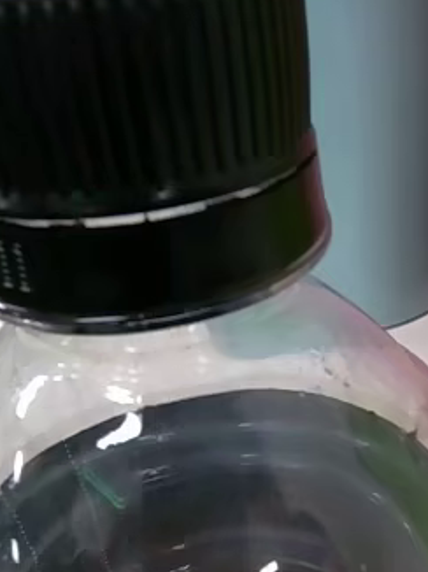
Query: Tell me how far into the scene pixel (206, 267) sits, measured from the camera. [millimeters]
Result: 75 millimeters
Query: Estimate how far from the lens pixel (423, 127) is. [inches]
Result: 11.9 inches
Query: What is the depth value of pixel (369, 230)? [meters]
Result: 0.321 meters
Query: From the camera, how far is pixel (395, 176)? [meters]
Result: 0.309 meters
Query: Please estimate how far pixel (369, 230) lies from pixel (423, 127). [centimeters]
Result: 5.0 centimeters
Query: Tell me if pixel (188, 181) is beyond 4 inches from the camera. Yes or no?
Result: no
